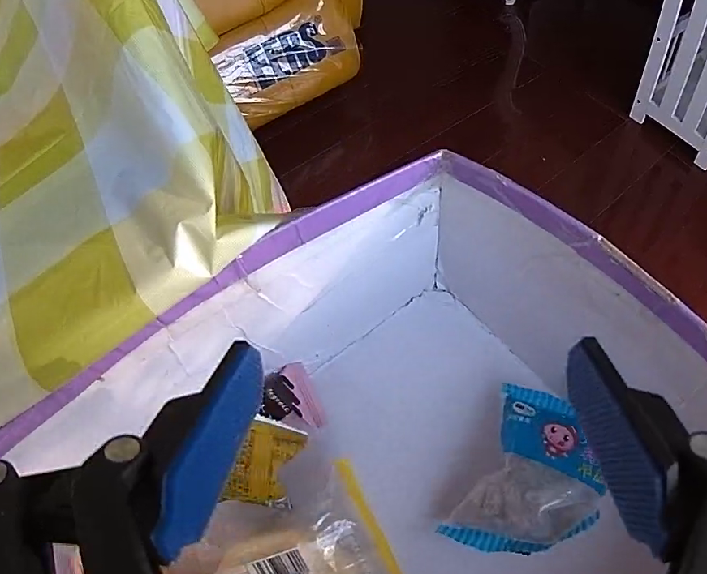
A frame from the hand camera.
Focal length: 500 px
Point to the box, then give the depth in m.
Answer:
(640, 284), 0.166 m
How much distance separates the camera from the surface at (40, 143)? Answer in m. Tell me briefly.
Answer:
The camera depth at the surface at (40, 143) is 0.211 m.
